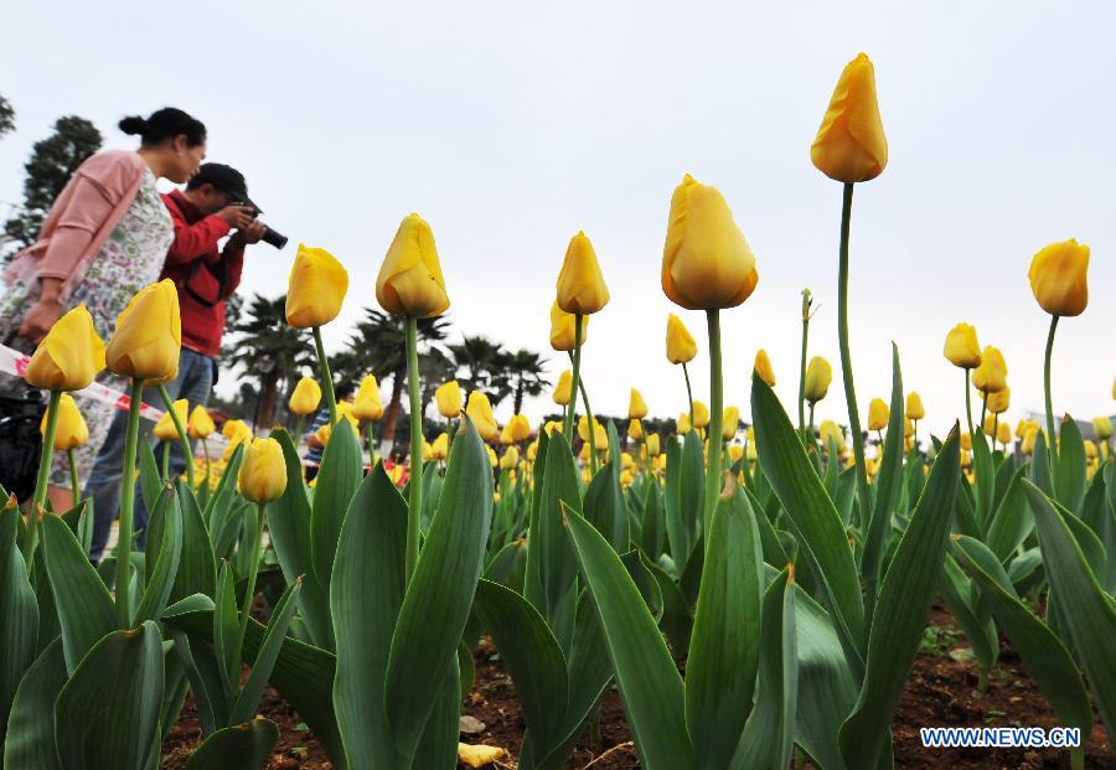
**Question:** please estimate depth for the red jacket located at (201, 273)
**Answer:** 10.5 feet

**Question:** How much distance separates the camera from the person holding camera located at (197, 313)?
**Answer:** 10.4 feet

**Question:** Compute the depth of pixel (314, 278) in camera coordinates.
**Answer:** 4.7 feet

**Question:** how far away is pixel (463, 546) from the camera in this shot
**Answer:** 3.7 feet

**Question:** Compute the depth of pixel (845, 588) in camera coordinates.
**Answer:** 4.0 feet

